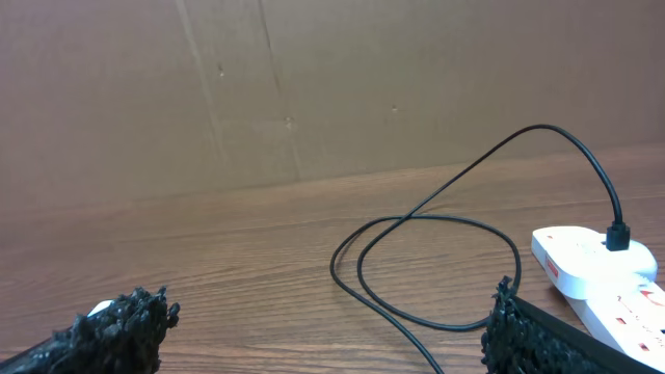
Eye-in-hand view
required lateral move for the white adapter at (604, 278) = right
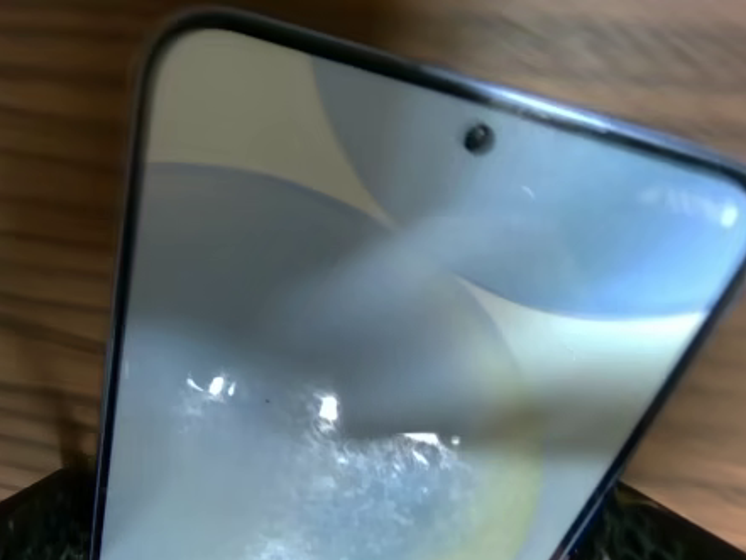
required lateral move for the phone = right
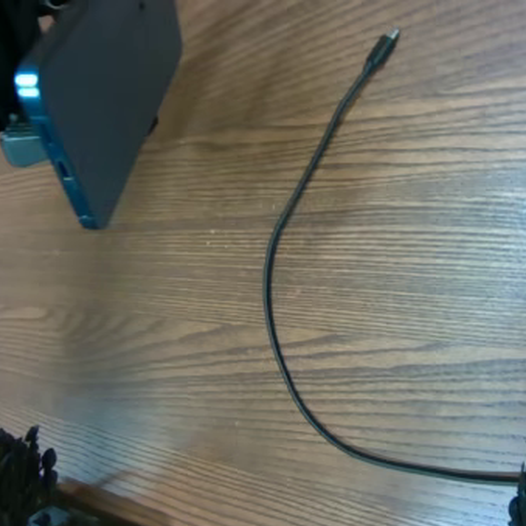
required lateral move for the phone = left
